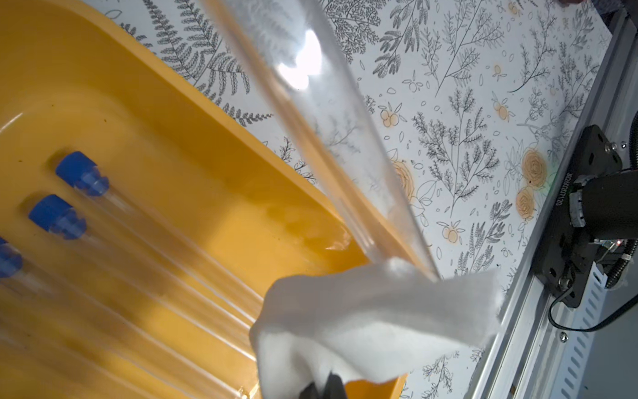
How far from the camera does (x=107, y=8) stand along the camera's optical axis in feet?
0.600

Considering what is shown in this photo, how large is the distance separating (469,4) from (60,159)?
1.183 ft

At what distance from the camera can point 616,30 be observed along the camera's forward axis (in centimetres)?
43.4

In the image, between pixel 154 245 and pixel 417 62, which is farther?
pixel 417 62

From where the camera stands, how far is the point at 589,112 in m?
0.380

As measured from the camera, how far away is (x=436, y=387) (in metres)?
0.240

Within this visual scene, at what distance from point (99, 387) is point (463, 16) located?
392mm

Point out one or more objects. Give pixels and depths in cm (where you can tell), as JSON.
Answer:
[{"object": "yellow tray", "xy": [18, 62], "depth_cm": 13.7}, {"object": "white cloth", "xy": [373, 323]}]

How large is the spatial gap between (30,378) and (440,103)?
1.064 feet

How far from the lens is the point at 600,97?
1.294 feet

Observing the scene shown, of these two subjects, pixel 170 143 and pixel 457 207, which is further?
pixel 457 207

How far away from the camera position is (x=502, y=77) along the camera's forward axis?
1.049 ft

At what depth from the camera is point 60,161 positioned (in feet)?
0.523

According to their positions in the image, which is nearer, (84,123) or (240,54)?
(84,123)

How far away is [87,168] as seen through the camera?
15.4 cm

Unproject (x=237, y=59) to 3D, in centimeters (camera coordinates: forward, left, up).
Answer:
(20.7, 5.4, 8.6)

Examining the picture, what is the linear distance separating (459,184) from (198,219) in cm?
22.0

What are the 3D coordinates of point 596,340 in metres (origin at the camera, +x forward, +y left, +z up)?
(0.327, -0.301, -0.144)
